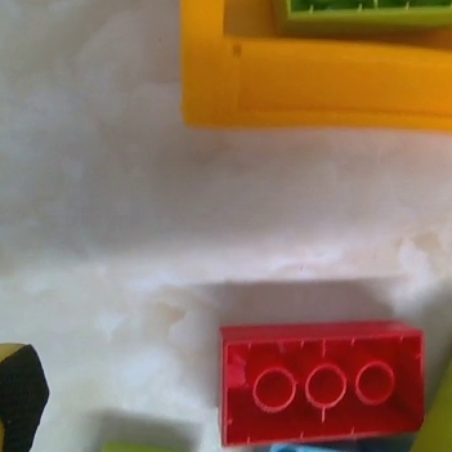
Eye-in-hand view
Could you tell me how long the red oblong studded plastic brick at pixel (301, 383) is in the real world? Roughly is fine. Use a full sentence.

The maximum extent of the red oblong studded plastic brick at pixel (301, 383) is roughly 6cm.

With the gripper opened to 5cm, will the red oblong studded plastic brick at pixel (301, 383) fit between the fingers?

yes

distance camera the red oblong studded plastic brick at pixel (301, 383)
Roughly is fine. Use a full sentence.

In camera coordinates, the red oblong studded plastic brick at pixel (301, 383) has a depth of 15cm.

